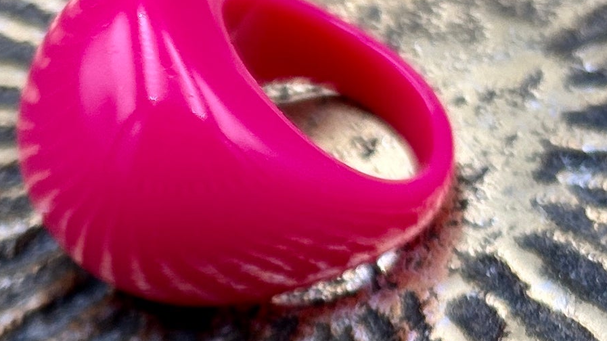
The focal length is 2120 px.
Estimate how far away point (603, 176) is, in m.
0.154
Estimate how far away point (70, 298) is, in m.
0.151
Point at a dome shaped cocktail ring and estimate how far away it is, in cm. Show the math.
Location: (213, 134)
Endpoints: (22, 94), (444, 191)
Span in pixels = √((444 - 22)² + (191 - 94)²) = 433 px
Real span ≈ 2.9 cm
Distance from the camera = focal length · real span / span in pixels = 2120 · 2.9 / 433 = 14.2 cm
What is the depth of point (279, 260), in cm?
14.4
